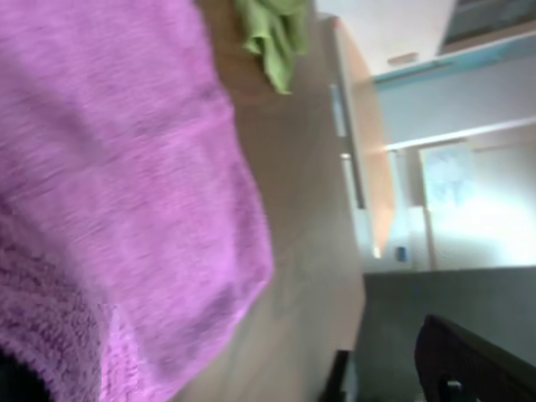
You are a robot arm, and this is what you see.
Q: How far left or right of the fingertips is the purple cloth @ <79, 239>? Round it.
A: Left by 8cm.
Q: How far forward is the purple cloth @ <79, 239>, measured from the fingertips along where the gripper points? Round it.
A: About 7cm.
